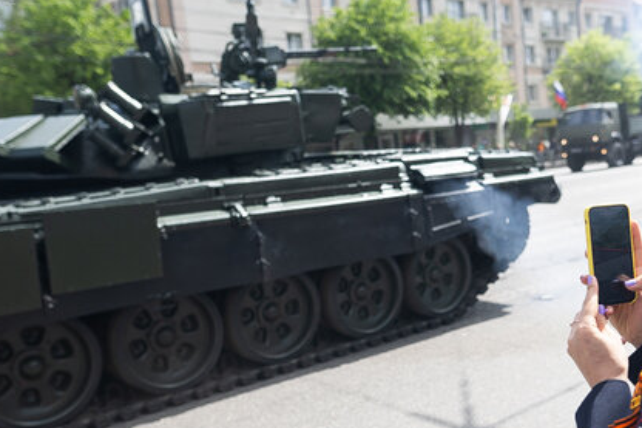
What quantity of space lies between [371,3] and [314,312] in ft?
72.8

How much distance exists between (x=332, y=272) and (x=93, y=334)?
200 centimetres

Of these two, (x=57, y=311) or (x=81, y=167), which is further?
(x=81, y=167)

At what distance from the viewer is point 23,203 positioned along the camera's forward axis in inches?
221

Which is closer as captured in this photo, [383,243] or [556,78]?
[383,243]

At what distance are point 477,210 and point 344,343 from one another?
78.3 inches

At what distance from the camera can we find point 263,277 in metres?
5.84

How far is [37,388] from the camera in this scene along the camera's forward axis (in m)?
5.09

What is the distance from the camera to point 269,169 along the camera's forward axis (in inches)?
277

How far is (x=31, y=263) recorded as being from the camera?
16.0 ft

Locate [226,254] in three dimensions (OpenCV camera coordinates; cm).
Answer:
(-67, 29, 570)

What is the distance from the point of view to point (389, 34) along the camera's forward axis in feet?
87.2

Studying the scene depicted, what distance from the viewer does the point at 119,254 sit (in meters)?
5.14

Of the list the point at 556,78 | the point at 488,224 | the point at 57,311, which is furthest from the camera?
the point at 556,78

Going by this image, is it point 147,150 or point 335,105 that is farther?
point 335,105

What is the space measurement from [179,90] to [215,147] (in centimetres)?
107

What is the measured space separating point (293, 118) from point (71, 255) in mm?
2530

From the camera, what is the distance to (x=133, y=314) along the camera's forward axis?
5.47 m

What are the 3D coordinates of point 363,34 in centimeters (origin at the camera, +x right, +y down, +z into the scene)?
(143, -584, 2641)

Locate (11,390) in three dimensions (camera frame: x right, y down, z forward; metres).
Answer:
(-1.90, 1.09, 5.00)

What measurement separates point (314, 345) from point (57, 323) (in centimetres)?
213

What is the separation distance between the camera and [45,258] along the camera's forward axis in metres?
5.10

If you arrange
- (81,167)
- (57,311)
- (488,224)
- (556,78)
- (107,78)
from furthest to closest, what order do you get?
(556,78) → (107,78) → (488,224) → (81,167) → (57,311)
